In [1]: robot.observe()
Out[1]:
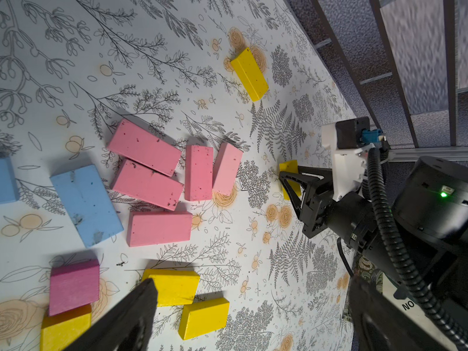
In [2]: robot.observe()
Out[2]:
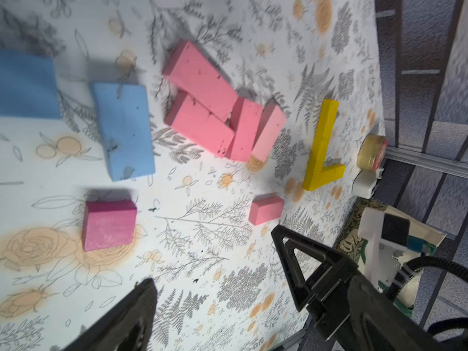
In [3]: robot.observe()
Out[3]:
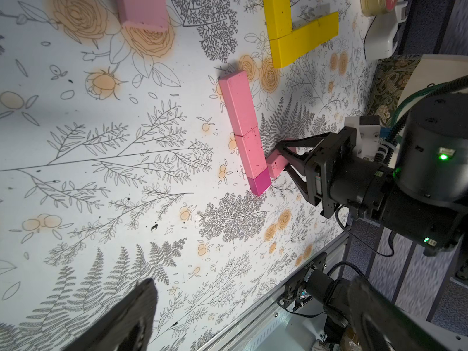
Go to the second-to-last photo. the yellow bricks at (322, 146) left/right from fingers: 4.9 in to the right.
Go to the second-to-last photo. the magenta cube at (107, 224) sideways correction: 4.0 in to the left.
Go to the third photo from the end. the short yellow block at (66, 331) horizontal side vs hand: Left.
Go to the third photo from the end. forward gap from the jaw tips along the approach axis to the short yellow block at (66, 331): 0.9 in.
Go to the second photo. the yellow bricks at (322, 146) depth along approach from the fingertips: 10.2 in.
